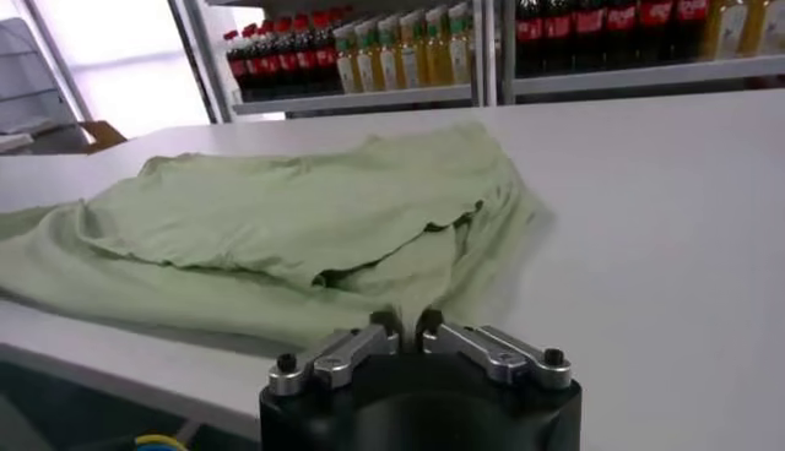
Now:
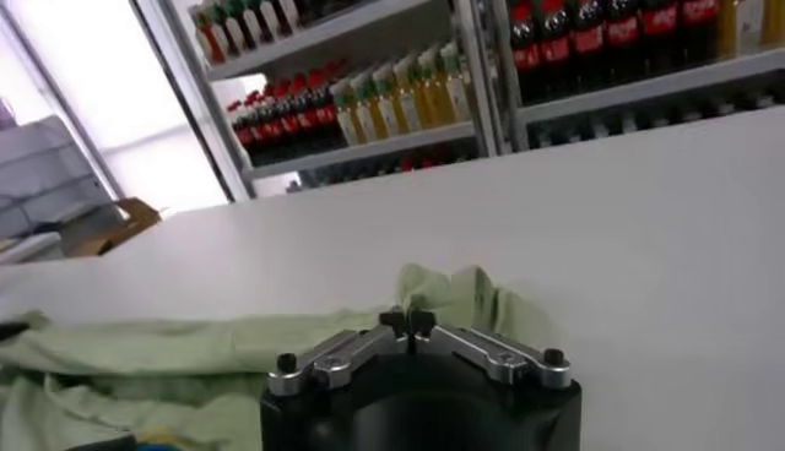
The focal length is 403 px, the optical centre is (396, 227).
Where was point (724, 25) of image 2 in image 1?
[709, 27]
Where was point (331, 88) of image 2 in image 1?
[335, 32]
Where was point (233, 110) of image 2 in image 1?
[229, 40]
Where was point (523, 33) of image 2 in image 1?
[529, 5]
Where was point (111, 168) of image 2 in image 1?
[79, 86]
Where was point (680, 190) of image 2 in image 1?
[656, 142]
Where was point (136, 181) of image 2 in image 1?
[106, 104]
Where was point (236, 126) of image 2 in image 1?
[230, 57]
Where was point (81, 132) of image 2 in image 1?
[48, 41]
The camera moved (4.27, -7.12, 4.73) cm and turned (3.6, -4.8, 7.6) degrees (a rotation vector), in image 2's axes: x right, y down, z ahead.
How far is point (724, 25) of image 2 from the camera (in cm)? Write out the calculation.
Match in image 1: (709, 27)
Lens distortion: small
Without the rotation = (709, 27) rotated by (-3.6, 4.8, -7.6) degrees = (725, 3)
Disparity in y = 3 − 25 = -22 px
Pixels from centre = 3 − 227 = -224 px
Depth = (focal length × move down − pixels from centre × move ahead) / disparity = (403 × (-7.12) − (-224) × 4.73) / (-22) = (-2869.36 − (-1059.52)) / (-22) = -1809.84 / (-22) = 82.3 cm
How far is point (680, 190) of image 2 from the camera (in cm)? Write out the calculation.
Match in image 1: (656, 142)
Lens distortion: small
Without the rotation = (656, 142) rotated by (-3.6, 4.8, -7.6) degrees = (689, 127)
Disparity in y = 127 − 190 = -63 px
Pixels from centre = 127 − 227 = -100 px
Depth = (focal length × move down − pixels from centre × move ahead) / disparity = (403 × (-7.12) − (-100) × 4.73) / (-63) = (-2869.36 − (-473)) / (-63) = -2396.36 / (-63) = 38.0 cm
